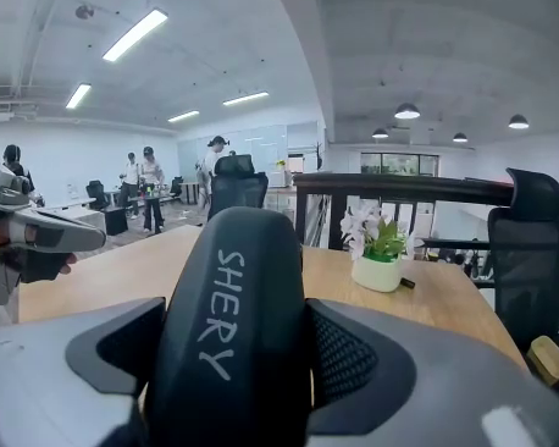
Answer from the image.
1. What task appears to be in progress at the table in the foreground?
Grippers or similar devices appear to be held over the table, but no specific task can be identified from this view.
2. How far away does the surface at (321, 335) sit from the point where this was shot? Measure in cm. Round it. Write numbers in words.
Nine centimetres
3. Please tell me the depth of the spot @ (231, 329) as seen from the camera. Measure in cm. Round it. Write numbers in words.
Seven centimetres
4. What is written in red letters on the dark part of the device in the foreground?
The lettering is white or light grey rather than red, and it reads "SHERY".
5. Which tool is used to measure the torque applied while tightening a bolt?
A torque wrench.
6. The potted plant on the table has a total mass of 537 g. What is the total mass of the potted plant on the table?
The total mass of the potted plant is 537 g.
7. how far the surface at (383, 141) from the spot @ (231, 329)
Measure in cm. Round it. Write numbers in words.
Seven hundred sixty-one centimetres
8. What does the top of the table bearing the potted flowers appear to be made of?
Wood or a wood-effect laminate.
